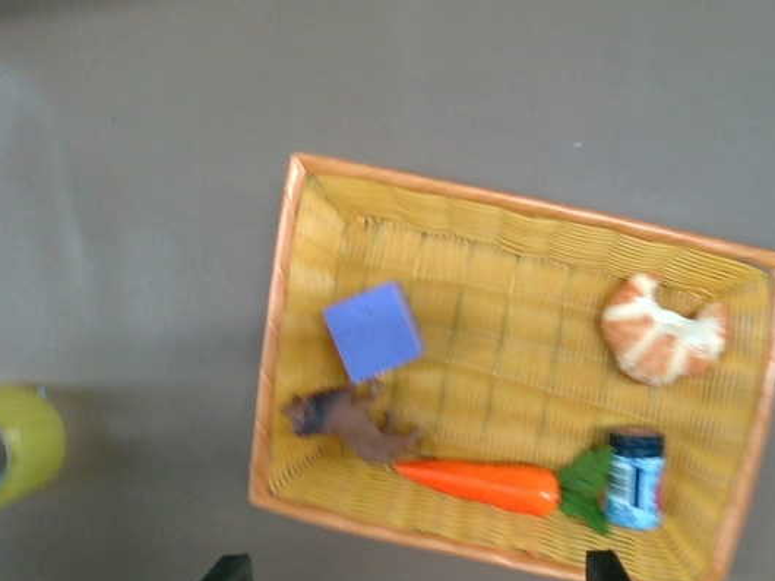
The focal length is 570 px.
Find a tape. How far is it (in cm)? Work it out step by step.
Position in the image: (19, 438)
Opposite edges: (27, 387), (27, 493)
Apparent span = 493 - 387 = 106 px
Actual span ~ 9.7 cm
Distance = focal length * actual span / apparent span = 570 * 9.7 / 106 = 52.2 cm
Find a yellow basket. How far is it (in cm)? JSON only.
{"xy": [531, 205], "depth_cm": 41.9}
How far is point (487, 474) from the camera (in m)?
0.492
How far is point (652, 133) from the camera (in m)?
0.476
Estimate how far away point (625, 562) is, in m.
0.475
